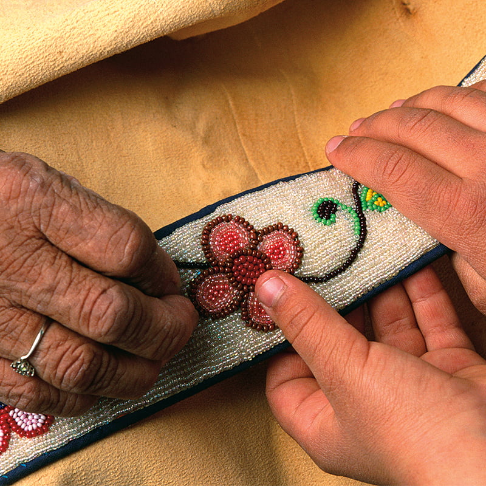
Length of the silver ring? [centimetres] A rough figure will do.
2
